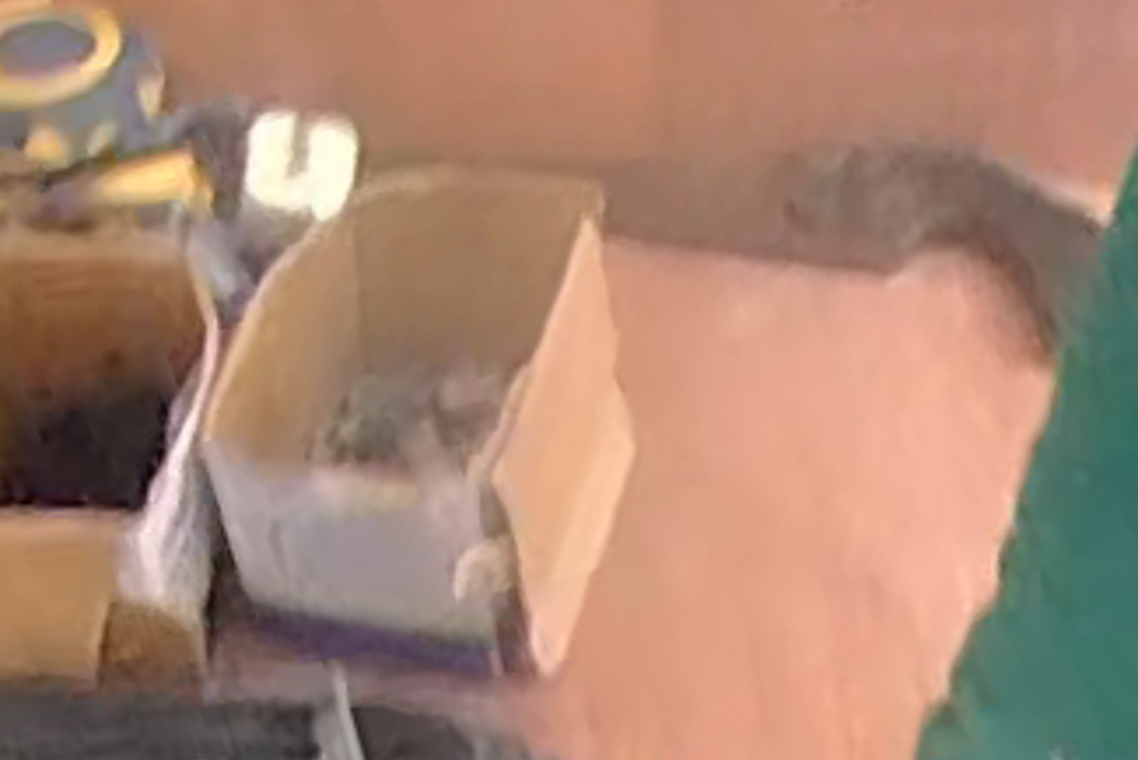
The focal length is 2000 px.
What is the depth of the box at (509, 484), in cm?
68.5
